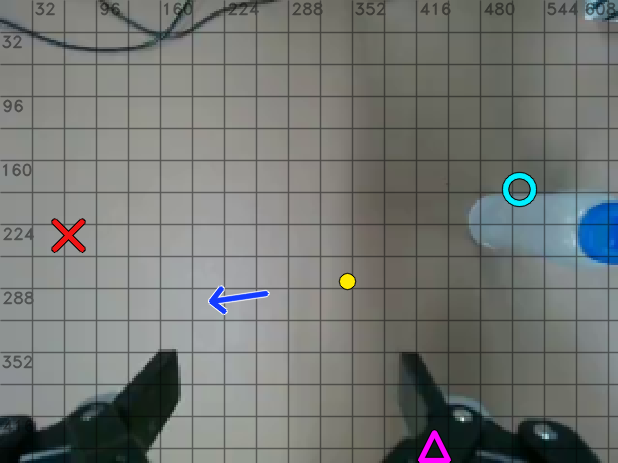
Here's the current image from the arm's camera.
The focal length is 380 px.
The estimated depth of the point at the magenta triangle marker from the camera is 80 mm.
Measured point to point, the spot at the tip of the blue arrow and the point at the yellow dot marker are 220 mm apart.
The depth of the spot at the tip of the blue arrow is 602 mm.
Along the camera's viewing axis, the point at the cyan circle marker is 598 mm out.
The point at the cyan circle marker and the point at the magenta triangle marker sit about 615 mm from each other.
